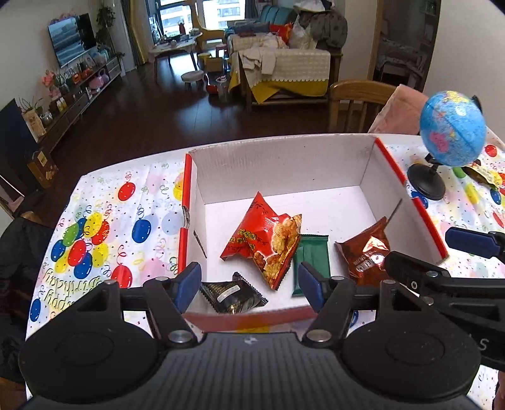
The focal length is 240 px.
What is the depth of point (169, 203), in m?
0.389
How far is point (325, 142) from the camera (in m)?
0.313
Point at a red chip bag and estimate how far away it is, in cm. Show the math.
Location: (267, 237)
Opposite edges: (238, 225), (292, 255)
Size in the image = sqrt((292 - 238)^2 + (255 - 225)^2) = 62 px
Physical size: about 7.6 cm
Depth = focal length * physical size / size in the image = 240 * 7.6 / 62 = 29.4 cm
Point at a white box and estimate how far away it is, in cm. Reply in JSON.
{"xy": [342, 181], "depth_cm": 37.5}
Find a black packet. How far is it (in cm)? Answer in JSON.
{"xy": [235, 296], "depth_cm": 23.9}
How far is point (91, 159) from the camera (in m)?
1.749
